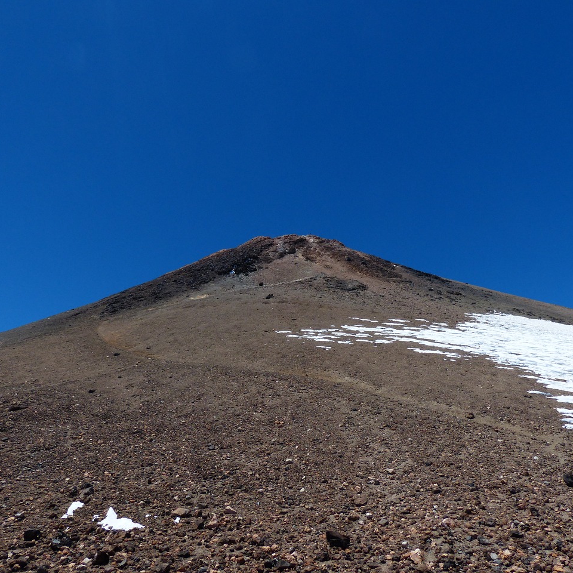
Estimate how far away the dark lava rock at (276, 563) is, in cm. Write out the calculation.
Edges: (263, 563), (293, 565)
Real size ≈ 36.9 cm
Size in pixels = √((293 - 263)² + (565 - 563)²) = 30 px
Focal length ≈ 400 px
Depth = focal length · real size / size in pixels = 400 · 36.9 / 30 = 492.0 cm
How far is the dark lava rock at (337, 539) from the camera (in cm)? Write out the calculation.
Edges: (325, 537), (350, 541)
Real size ≈ 32.8 cm
Size in pixels = √((350 - 325)² + (541 - 537)²) = 25 px
Depth = focal length · real size / size in pixels = 400 · 32.8 / 25 = 524.8 cm
